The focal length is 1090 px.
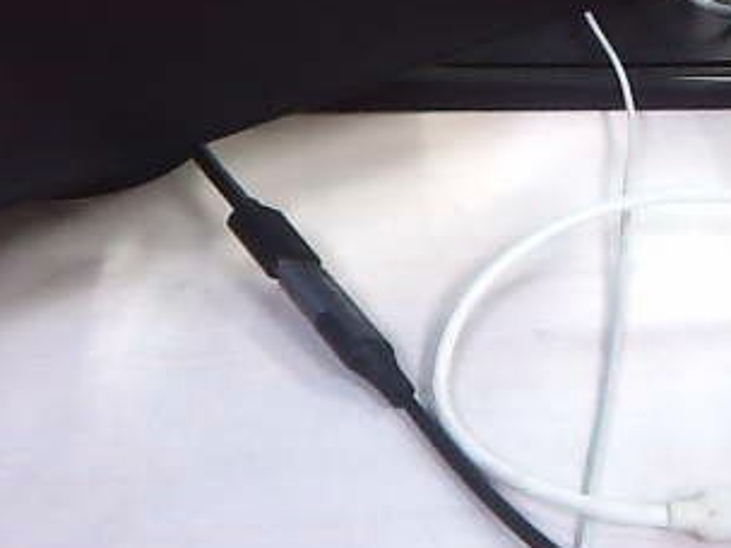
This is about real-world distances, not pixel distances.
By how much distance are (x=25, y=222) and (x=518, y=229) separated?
0.546ft

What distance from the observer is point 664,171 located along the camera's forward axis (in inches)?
16.11

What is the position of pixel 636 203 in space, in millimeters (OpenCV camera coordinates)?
(96, -25, 381)

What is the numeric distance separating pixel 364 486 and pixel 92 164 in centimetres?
12.3

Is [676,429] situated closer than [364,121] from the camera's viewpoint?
Yes

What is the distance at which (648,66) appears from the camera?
468 millimetres

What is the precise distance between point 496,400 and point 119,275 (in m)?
0.131

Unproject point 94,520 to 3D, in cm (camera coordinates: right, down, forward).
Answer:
(-6.5, 6.0, 28.5)

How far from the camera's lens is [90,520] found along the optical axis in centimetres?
28.5

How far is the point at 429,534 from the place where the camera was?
0.905 ft

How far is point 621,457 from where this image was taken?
293mm

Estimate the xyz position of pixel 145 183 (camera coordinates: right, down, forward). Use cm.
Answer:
(-7.8, -3.3, 40.5)

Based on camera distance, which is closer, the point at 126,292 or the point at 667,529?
the point at 667,529

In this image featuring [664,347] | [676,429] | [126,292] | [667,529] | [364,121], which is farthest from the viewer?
[364,121]

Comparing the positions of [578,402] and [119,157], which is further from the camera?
[119,157]

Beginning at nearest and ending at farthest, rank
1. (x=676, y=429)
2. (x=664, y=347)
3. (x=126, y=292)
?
1. (x=676, y=429)
2. (x=664, y=347)
3. (x=126, y=292)

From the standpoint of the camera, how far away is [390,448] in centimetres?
29.9

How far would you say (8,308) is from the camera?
0.351 meters

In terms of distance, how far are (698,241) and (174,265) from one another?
7.00 inches

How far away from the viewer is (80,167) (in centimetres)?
32.7

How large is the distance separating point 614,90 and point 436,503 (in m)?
0.230

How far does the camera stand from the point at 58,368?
328 millimetres

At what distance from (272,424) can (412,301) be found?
0.065 m
